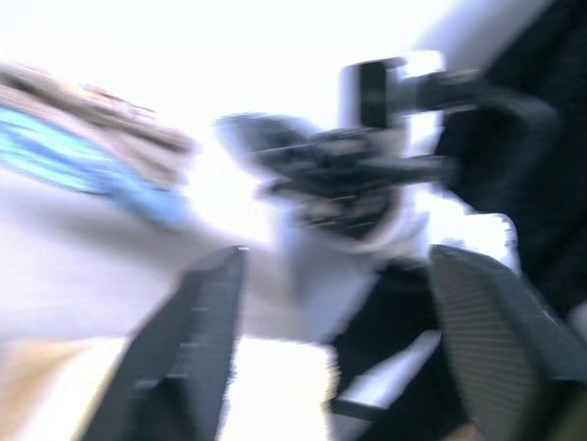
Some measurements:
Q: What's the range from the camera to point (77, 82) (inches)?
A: ~11.7 inches
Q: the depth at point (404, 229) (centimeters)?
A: ~24.0 centimeters
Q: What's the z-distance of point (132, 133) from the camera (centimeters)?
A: ~32.5 centimeters
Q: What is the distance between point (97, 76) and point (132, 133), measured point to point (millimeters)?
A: ~52 millimeters
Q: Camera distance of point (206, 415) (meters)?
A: ~0.071 meters
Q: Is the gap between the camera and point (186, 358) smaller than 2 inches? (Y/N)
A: N
